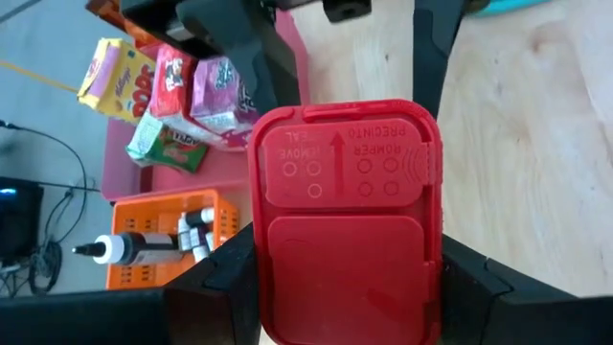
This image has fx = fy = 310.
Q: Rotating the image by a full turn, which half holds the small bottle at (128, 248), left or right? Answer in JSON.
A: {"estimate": "left"}
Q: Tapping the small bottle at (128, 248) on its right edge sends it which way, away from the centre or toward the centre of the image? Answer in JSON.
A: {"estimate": "away from the centre"}
